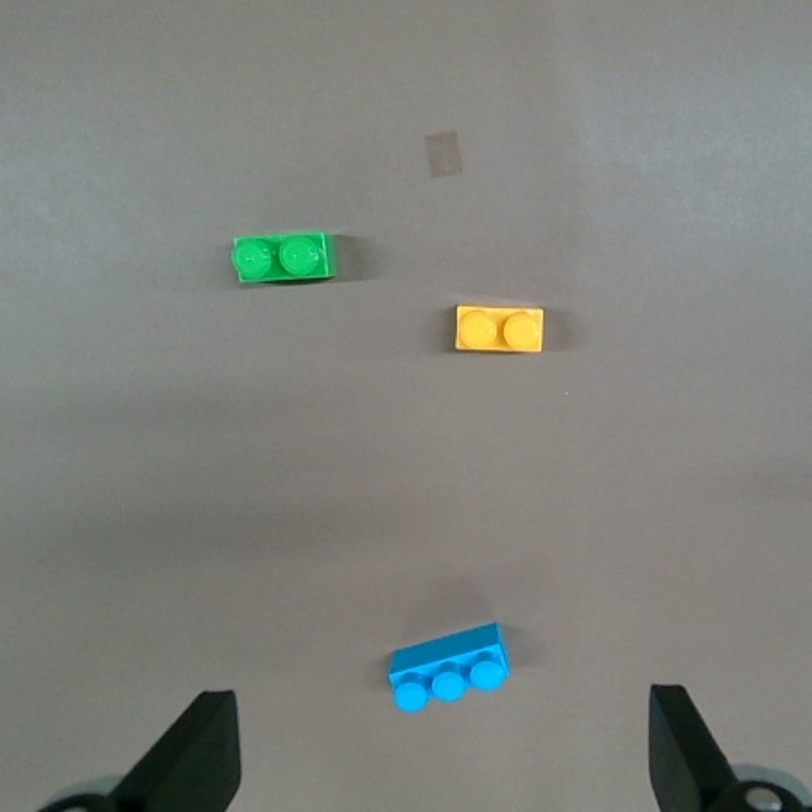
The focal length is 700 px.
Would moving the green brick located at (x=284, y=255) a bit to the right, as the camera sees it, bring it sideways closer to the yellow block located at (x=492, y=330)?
yes
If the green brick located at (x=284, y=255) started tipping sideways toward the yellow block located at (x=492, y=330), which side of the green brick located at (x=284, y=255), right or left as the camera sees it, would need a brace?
right
